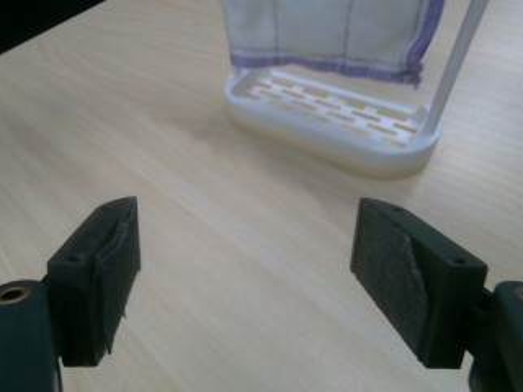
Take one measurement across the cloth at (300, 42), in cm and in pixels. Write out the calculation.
Real size ~ 11.4 cm
Endpoints: (229, 42), (429, 42)
Size in the image = 429 - 229 = 200 px
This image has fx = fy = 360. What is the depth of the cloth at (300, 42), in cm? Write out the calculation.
Distance from the camera = focal length * real size / size in the image = 360 * 11.4 / 200 = 20.5 cm
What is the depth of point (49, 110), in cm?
36.4
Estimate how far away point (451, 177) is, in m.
0.234
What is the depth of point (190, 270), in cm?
22.4
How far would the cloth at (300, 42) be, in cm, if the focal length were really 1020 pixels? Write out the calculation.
Distance from the camera = focal length * real size / size in the image = 1020 * 11.4 / 200 = 58.1 cm
